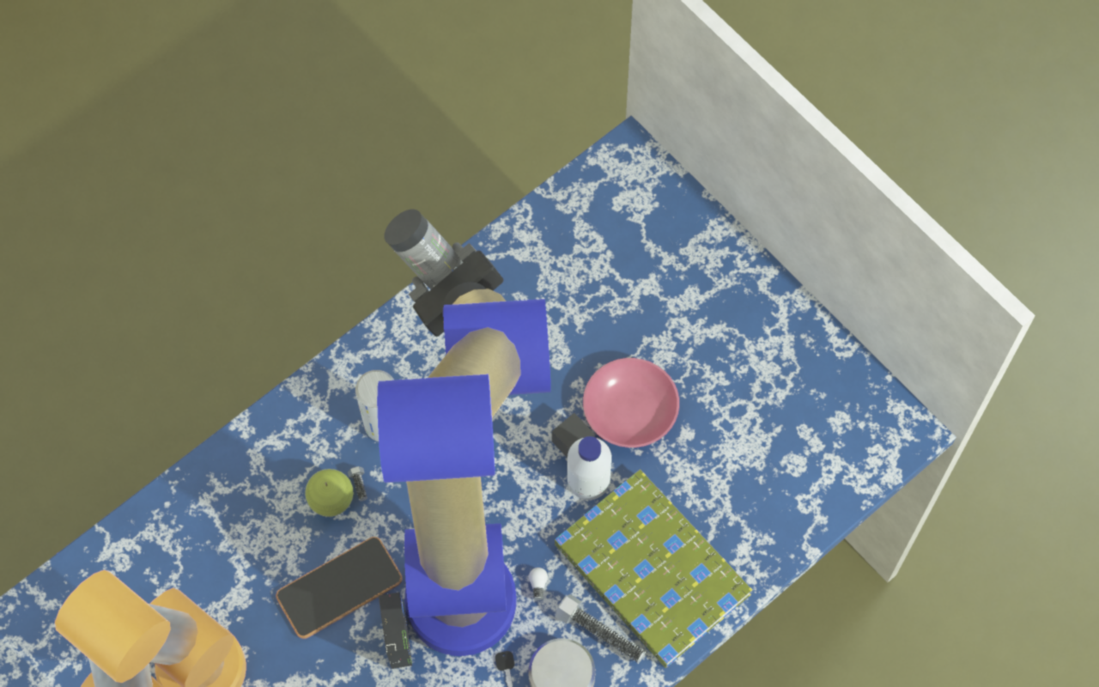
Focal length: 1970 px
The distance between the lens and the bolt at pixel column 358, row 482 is 2.62 m.
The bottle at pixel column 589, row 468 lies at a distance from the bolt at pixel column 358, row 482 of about 0.32 m.
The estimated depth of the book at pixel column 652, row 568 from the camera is 2.56 m.
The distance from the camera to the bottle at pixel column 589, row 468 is 2.54 m.
